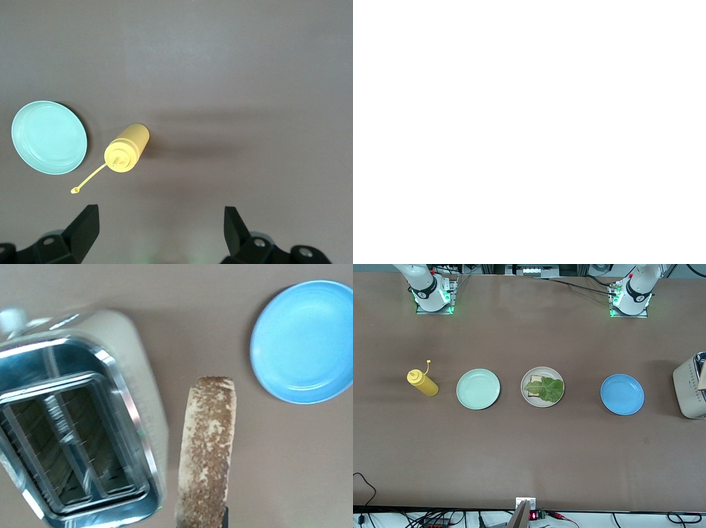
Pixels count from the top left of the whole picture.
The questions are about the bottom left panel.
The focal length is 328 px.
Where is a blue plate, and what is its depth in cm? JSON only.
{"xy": [312, 342], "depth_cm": 52.7}
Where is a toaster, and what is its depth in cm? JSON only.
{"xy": [72, 441], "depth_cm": 34.9}
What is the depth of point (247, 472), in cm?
62.2
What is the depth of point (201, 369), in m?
0.53
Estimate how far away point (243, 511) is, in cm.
66.1
